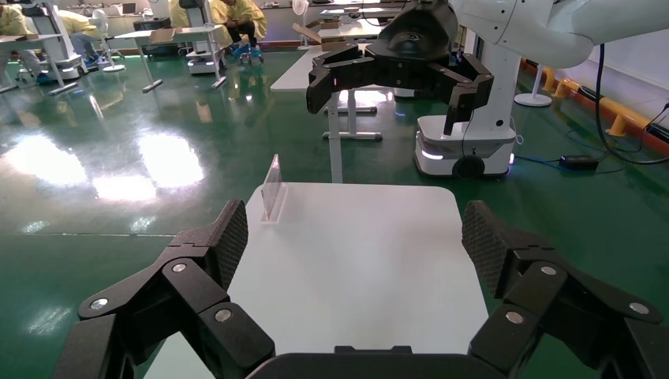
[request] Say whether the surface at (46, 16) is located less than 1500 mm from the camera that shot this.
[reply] No.
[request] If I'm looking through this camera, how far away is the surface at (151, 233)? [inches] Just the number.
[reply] 65
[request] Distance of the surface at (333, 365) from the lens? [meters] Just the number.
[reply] 0.07
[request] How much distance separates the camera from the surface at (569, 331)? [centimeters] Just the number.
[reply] 10
